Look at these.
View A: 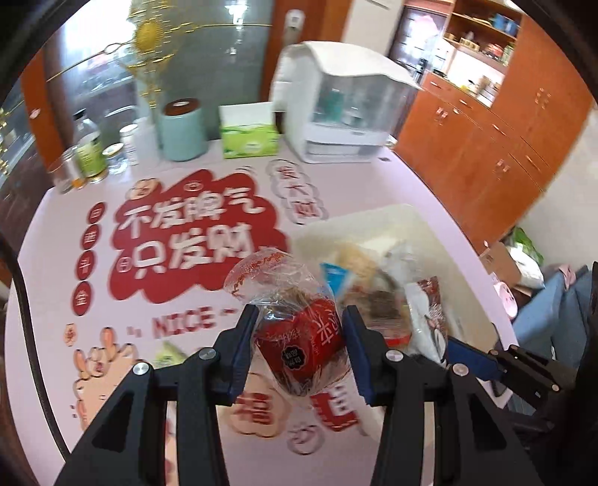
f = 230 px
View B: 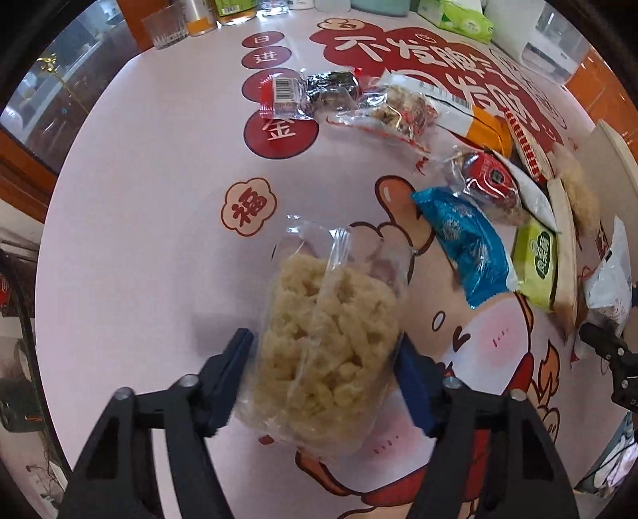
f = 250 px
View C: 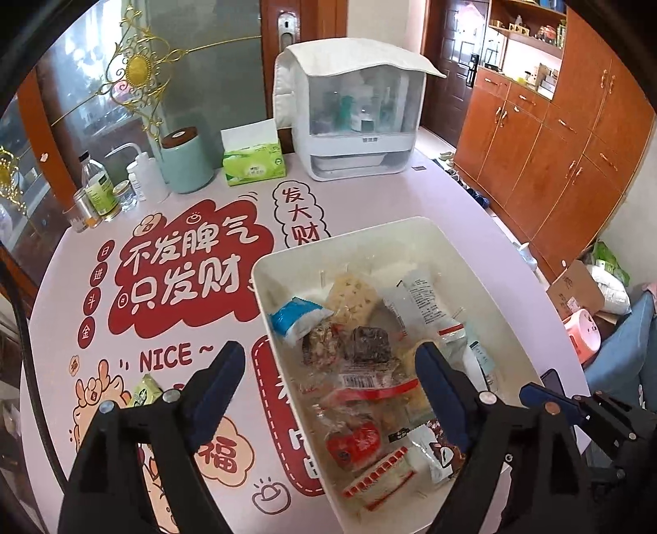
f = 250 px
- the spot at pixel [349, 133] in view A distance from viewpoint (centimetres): 46
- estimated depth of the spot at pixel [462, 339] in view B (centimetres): 12
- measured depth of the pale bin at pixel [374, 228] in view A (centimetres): 37
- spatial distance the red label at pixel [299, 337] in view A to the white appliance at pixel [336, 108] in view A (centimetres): 48
